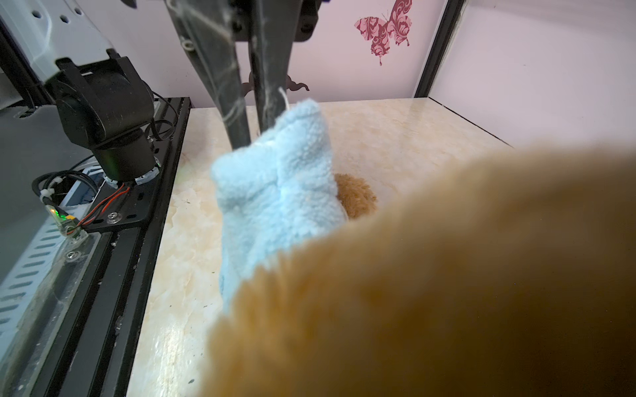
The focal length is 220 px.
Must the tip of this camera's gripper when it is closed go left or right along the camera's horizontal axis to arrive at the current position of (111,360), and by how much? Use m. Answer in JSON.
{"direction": "left", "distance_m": 0.163}

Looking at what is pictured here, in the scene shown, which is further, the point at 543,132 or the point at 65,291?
the point at 543,132

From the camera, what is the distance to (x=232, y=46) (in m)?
0.079

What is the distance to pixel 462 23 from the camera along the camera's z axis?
629mm

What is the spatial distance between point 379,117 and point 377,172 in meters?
0.237

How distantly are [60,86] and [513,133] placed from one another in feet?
2.665

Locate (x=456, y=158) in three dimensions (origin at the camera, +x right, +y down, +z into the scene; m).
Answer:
(0.303, -0.057, 0.457)

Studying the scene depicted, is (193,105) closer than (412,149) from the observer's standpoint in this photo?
No

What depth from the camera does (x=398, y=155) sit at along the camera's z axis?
45.1 cm

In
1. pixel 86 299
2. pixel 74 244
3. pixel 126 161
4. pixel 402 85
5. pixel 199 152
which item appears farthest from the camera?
pixel 402 85

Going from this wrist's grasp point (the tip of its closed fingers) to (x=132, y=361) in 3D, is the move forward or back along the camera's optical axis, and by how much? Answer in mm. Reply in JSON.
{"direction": "forward", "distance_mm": 95}

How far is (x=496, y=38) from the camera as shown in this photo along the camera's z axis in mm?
555

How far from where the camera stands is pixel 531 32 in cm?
49.2

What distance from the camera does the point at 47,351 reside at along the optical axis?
7.26 inches

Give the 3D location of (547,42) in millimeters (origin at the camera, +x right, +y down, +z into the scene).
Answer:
(504, -287, 470)

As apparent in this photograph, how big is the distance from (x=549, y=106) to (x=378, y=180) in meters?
0.433

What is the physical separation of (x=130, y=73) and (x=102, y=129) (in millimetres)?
72

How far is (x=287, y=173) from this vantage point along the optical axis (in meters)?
0.066

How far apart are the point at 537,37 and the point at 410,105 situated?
274 millimetres

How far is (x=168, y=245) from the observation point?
26.7 cm

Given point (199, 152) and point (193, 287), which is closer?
point (193, 287)

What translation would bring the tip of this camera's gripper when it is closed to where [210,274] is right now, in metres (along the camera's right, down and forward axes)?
(-0.106, 0.038, 0.151)

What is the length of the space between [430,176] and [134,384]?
17.83 inches

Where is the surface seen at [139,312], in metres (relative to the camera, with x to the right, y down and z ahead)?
(-0.164, 0.113, 0.216)

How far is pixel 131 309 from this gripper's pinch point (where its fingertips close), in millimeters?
214

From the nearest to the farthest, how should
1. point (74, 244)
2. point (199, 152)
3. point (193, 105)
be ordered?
1. point (74, 244)
2. point (199, 152)
3. point (193, 105)

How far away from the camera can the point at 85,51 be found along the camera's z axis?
232 millimetres
